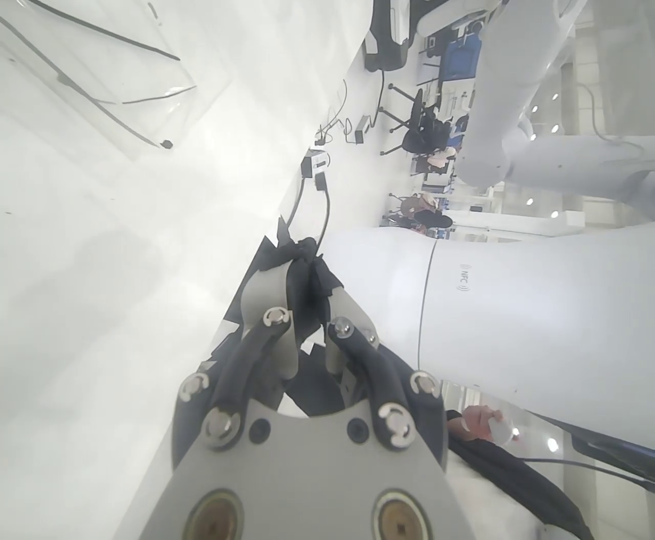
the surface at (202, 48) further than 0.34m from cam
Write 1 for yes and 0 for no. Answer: 0
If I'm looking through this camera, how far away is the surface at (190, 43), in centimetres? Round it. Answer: 19cm.
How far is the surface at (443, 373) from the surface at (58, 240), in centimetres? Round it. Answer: 40cm.
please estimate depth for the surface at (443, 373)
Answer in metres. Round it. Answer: 0.30m.
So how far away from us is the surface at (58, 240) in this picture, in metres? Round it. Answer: 0.15m.
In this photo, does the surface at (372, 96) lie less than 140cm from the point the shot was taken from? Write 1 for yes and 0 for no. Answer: 0
